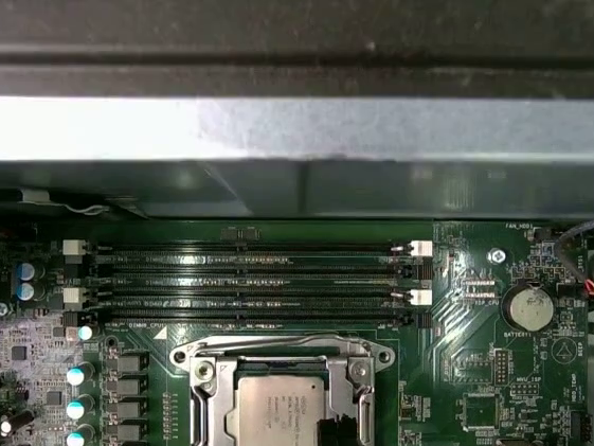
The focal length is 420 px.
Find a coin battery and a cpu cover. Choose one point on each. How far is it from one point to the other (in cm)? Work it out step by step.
Coin battery: at (527, 308), depth ≈ 18.8 cm
Cpu cover: at (212, 418), depth ≈ 18.7 cm
Difference in the image plane ≈ 15.0 cm
Depth difference = 18.8 - 18.7 = 0.1 cm
Distance = √(difference in the image plane² + depth difference²) = √(15.0² + 0.1²) = 15.0 cm
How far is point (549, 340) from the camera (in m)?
0.195
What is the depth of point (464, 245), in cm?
19.4
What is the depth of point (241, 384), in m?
0.186
